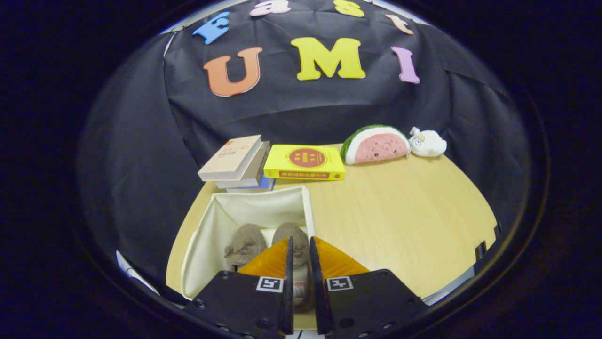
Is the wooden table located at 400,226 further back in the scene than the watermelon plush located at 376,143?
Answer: Nope
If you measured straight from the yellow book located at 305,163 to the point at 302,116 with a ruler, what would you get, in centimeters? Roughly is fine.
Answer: 37 centimeters
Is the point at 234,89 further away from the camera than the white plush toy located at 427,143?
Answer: Yep
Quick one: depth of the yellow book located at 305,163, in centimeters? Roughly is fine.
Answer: 50 centimeters
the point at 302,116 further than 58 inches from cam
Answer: Nope
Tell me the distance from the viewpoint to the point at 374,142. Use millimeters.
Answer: 503 millimeters
